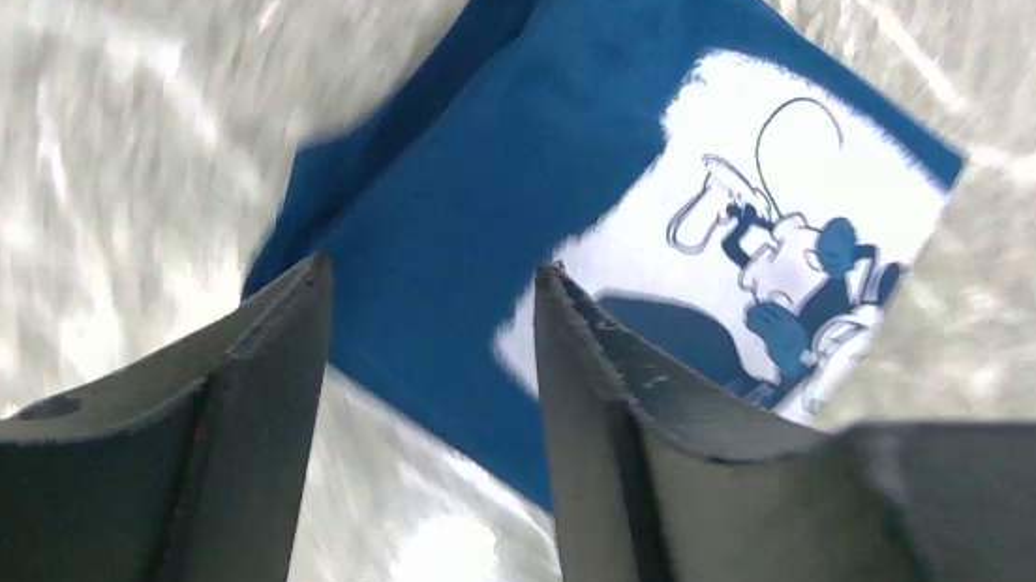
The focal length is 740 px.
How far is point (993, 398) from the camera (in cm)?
34.1
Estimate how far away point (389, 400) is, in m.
0.283
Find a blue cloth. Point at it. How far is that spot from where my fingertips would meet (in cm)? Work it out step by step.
Where the fingertips would meet: at (431, 280), depth ~ 14.9 cm
Blue cloth: at (494, 164), depth ~ 27.0 cm
Forward = object depth - fingertip depth = 27.0 - 14.9 = 12.1 cm
Right of the fingertips ~ 1.8 cm
Down from the fingertips ~ -2.8 cm
Straight-line distance = sqrt(forward**2 + right**2 + down**2) = sqrt(12.1**2 + 1.8**2 + (-2.8)**2) = 12.5 cm
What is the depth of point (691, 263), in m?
0.274
